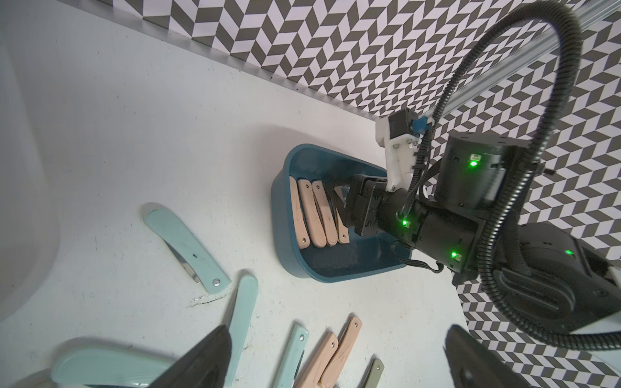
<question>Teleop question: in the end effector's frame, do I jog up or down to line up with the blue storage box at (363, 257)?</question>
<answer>down</answer>
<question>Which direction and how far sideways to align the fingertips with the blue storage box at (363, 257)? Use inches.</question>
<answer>2.5 to the right</answer>
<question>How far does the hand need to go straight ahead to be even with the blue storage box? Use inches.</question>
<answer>9.9</answer>
